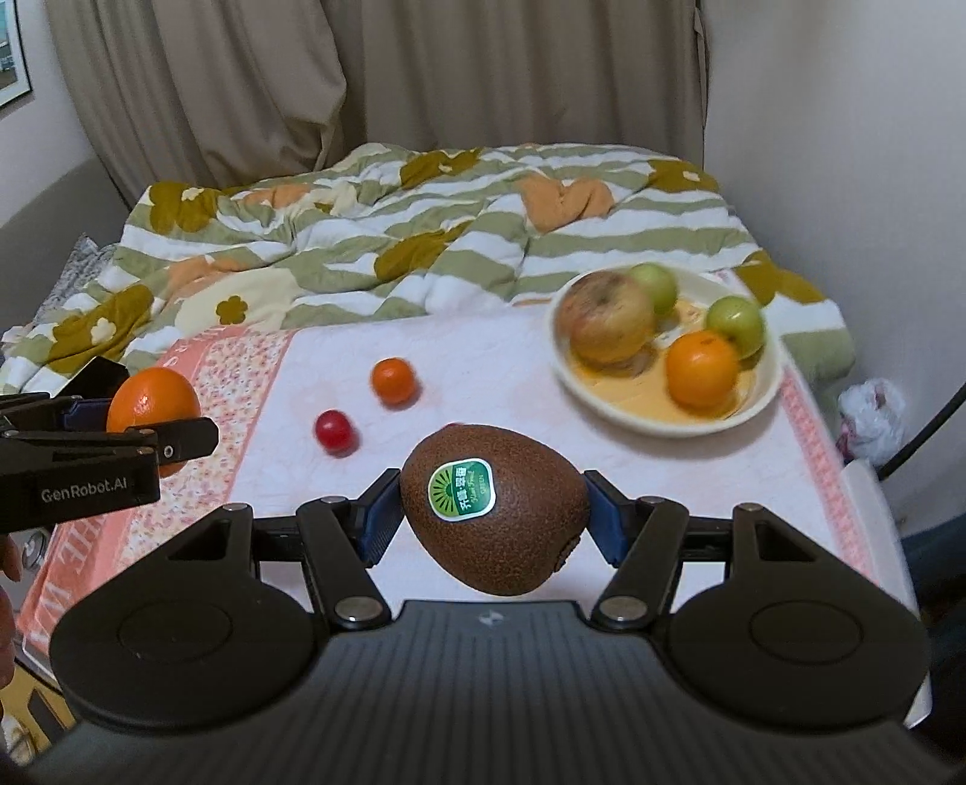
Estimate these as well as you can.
Q: Is the sign of range_to(the small tangerine at (395, 380)) minus range_to(the brown kiwi) positive or negative?
A: Positive
Q: In a mirror-image copy of the picture, is the brown kiwi farther right than the orange at (701, 368)?
A: Yes
Q: Cropping away the half of the image with the red tomato at (334, 429), which half would be kept, left or right?
A: Right
Q: Suppose both were swapped for identical balls at the same spots. Which ball would appear tinier, the brown kiwi or the small tangerine at (395, 380)?
A: The small tangerine
Q: Turning the image 90 degrees counterclockwise, in which half would the orange at (701, 368) land, bottom or top?
A: Top
Q: If the photo were rotated 90 degrees clockwise, which would be further right: the brown kiwi or the apple?
A: The apple
